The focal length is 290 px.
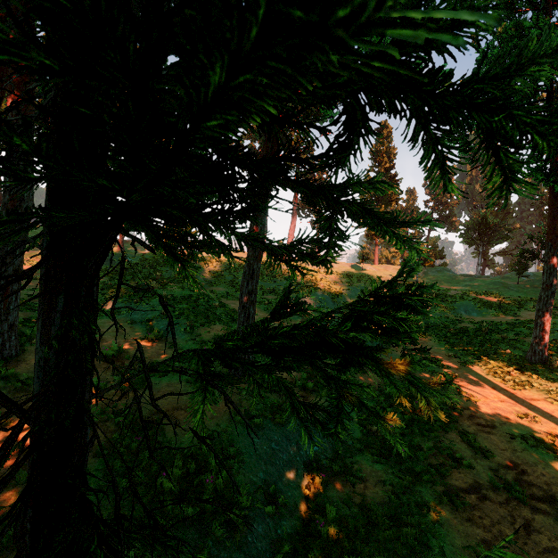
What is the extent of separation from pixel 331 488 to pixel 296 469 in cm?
89

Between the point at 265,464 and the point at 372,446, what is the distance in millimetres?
3472

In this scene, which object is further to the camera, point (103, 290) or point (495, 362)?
point (103, 290)

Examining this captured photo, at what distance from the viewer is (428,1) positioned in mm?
1158

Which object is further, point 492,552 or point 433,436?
point 433,436

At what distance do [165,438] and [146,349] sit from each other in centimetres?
603

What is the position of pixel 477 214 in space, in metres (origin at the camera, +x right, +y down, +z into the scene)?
(44.07, -14.42, 63.83)

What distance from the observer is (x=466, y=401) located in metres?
11.3

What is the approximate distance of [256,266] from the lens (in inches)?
366

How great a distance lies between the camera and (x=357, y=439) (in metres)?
8.32

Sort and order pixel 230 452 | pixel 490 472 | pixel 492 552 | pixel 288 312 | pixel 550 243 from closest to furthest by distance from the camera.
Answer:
1. pixel 492 552
2. pixel 288 312
3. pixel 230 452
4. pixel 490 472
5. pixel 550 243

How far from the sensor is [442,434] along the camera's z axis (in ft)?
29.2

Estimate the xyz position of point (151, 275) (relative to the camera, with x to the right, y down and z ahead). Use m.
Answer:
(-11.42, -0.29, 25.47)

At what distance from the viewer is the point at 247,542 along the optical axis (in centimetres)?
467

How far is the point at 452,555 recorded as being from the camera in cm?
518

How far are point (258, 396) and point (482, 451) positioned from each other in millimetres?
9533

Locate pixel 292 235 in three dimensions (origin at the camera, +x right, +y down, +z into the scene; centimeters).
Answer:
(174, -568, 3746)

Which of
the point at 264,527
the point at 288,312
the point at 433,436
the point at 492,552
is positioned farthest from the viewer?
the point at 433,436

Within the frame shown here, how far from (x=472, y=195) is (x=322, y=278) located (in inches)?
2533

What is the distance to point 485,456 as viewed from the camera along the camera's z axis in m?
8.12

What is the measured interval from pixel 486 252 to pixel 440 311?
1990 inches

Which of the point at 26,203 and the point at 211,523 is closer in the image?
the point at 211,523

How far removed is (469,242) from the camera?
5238cm
